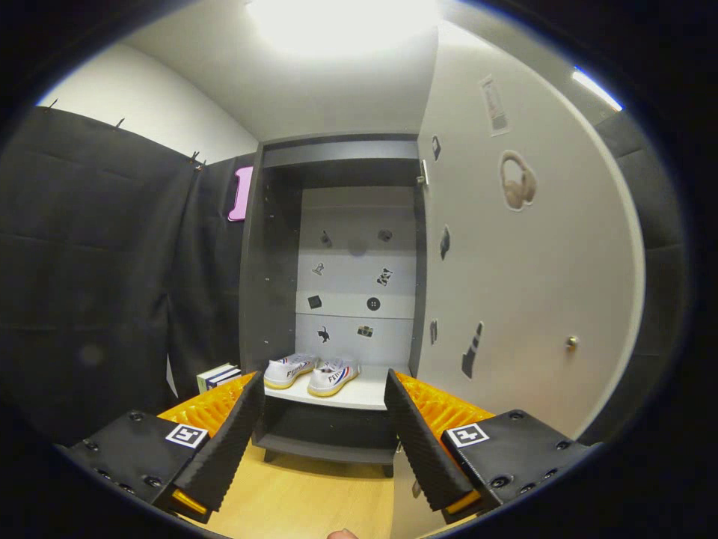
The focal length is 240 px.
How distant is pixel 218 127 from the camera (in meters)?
1.551

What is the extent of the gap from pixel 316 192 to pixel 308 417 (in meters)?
0.813

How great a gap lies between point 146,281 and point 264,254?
687 millimetres

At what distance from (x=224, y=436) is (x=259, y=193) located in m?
0.570

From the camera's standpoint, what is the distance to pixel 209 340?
0.854m

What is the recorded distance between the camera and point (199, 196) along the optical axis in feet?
2.978

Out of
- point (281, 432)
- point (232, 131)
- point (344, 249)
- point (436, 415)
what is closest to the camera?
point (436, 415)

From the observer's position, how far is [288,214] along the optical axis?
0.668 metres

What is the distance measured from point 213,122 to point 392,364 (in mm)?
2399

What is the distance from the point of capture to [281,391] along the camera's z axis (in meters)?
0.455

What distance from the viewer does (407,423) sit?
3.70 inches

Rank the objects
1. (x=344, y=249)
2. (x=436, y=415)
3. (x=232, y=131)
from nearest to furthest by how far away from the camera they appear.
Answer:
(x=436, y=415)
(x=344, y=249)
(x=232, y=131)

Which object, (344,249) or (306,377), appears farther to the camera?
(344,249)

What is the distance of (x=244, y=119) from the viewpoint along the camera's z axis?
1.850 m

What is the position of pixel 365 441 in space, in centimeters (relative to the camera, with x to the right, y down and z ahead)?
(3.4, 51.3, 49.3)

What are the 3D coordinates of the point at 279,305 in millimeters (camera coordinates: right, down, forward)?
(-210, 110, 618)

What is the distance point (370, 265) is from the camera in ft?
2.354

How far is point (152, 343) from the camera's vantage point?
70.6 cm

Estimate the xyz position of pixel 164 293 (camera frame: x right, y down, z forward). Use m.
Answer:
(-0.823, 0.108, 0.805)

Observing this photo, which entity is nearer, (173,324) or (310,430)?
(310,430)

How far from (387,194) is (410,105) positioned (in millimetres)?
1816

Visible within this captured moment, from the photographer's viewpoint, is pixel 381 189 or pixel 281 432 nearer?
pixel 281 432

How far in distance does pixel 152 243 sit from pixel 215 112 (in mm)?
1700
